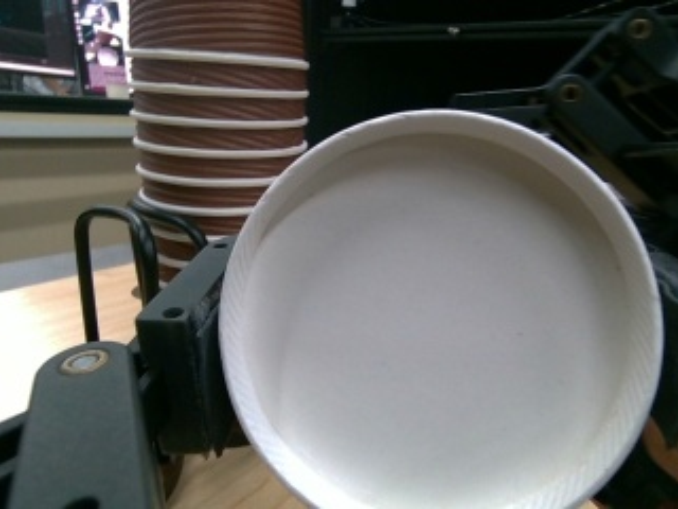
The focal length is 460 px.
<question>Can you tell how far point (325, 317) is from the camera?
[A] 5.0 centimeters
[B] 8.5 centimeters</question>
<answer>B</answer>
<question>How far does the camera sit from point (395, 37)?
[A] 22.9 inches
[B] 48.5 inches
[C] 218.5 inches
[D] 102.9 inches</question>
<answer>B</answer>
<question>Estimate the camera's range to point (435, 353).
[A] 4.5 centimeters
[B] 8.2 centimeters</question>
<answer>B</answer>
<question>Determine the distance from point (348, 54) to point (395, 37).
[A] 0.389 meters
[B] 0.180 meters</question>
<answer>B</answer>
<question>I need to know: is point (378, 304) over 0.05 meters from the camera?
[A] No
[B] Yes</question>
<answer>B</answer>
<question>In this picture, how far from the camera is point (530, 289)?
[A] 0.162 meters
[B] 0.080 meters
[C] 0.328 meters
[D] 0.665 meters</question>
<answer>B</answer>
